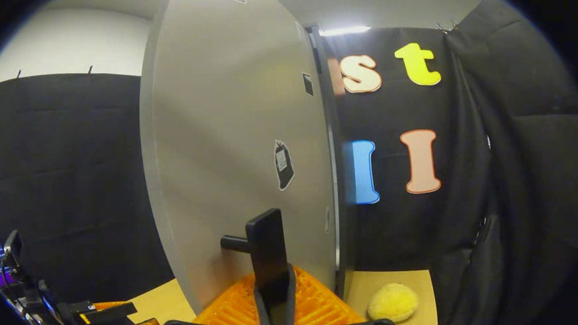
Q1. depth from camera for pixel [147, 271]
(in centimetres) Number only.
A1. 75.9

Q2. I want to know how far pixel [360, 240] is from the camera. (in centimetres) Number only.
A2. 86.7

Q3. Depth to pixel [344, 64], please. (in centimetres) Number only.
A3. 86.3

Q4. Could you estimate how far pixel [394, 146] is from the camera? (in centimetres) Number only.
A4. 83.2

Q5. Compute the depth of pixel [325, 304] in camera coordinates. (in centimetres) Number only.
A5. 8.4

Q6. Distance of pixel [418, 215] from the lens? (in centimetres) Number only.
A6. 79.9

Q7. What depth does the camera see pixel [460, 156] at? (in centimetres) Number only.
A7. 72.4

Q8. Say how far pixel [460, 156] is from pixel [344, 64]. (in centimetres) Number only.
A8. 70.3

